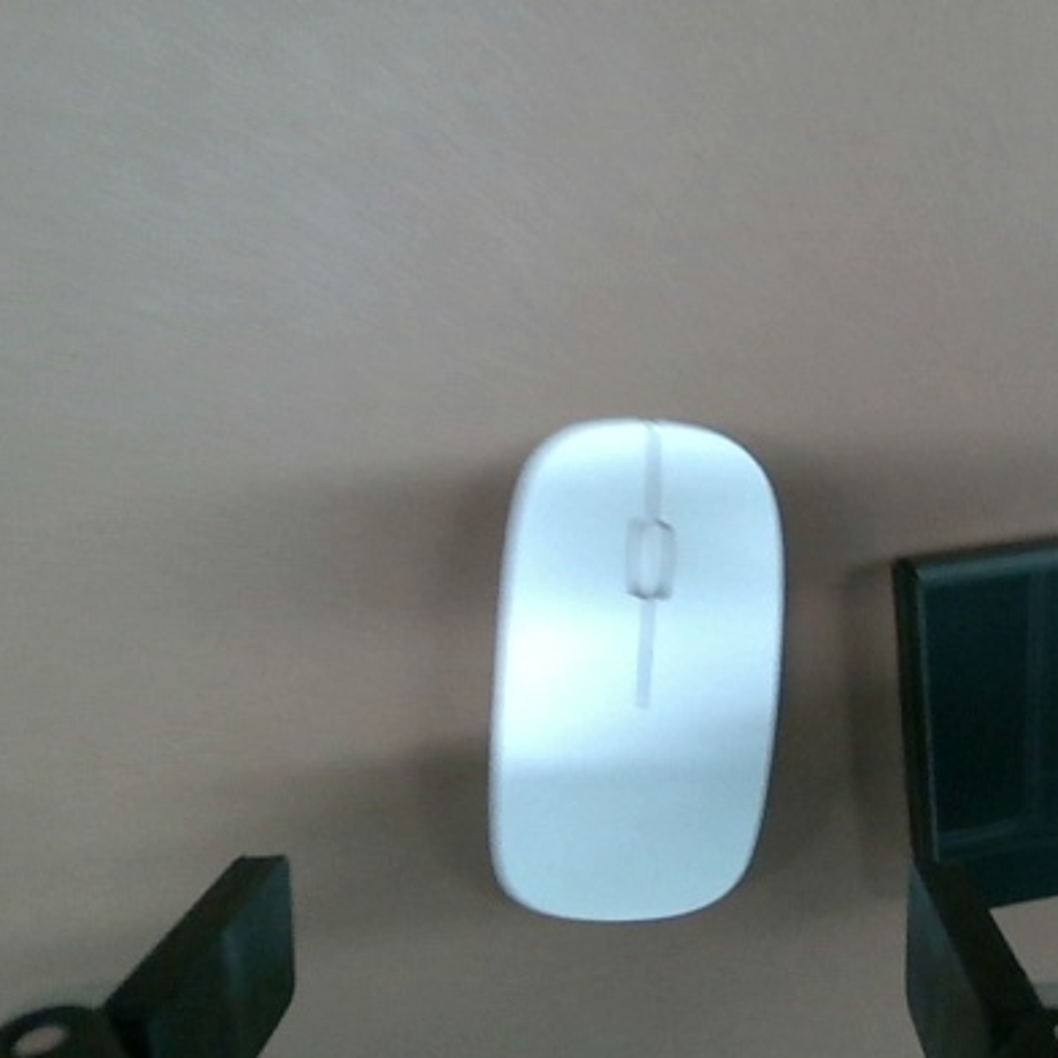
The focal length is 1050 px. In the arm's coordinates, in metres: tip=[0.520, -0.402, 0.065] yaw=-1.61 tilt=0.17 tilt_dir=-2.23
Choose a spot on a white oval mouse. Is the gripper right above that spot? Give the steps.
White oval mouse: pixel (638, 673)
Where the gripper would land: (580, 738)
Gap right in the picture ≈ 0.012 m
Gap up in the picture ≈ 0.013 m
Picture right, in the arm's axes = (cos(yaw), sin(yaw)) = (cos(-1.61), sin(-1.61)) = (-0.039, -0.999)
Picture up, in the arm's axes = (-sin(yaw), cos(yaw)) = (0.999, -0.039)
Move = gap right × picture right + gap up × picture up = 0.012 × (-0.039, -0.999) + 0.013 × (0.999, -0.039) = (0.013, -0.012) m
New position = tip + move = (0.520, -0.402) + (0.013, -0.012) = (0.533, -0.414) m
Distance to move = √(0.013² + (-0.012)²) = 0.018 m
Lined up (within 0.02 m)? 0.018 < 0.02, so yes
